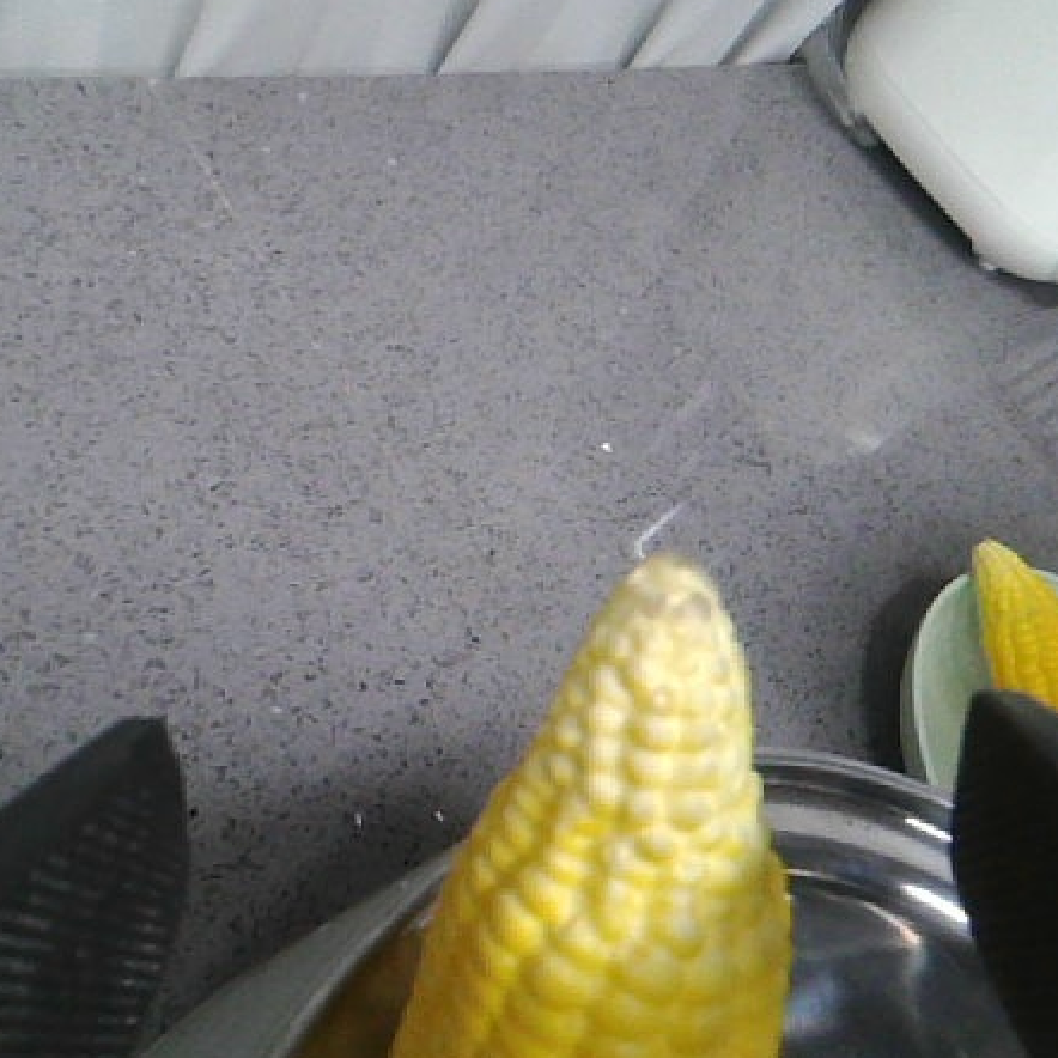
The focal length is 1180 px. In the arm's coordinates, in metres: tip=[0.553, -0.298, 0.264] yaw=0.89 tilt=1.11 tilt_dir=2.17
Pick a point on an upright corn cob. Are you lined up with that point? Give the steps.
Upright corn cob: pixel (609, 922)
Spot straight below the gripper: (348, 923)
Offset right in the image ≈ -0.014 m, after correcting for the viewing angle (in raw pixels, the point is right of the landing spot)
Offset up in the image ≈ -0.024 m
Image right, in the arm's axes = (cos(yaw), sin(yaw)) = (cos(0.89), sin(0.89)) = (0.629, 0.777)
Image up, in the arm's axes = (-sin(yaw), cos(yaw)) = (-0.777, 0.629)
Move = offset right × image right + offset up × image up = -0.014 × (0.629, 0.777) + (-0.024) × (-0.777, 0.629) = (0.010, -0.026) m
Goal = tip + move = (0.553, -0.298) + (0.010, -0.026) = (0.563, -0.324) m
Length of the move = √(0.010² + (-0.026)²) = 0.028 m
Lined up (within 0.02 m)? 0.028 ≥ 0.02, so no
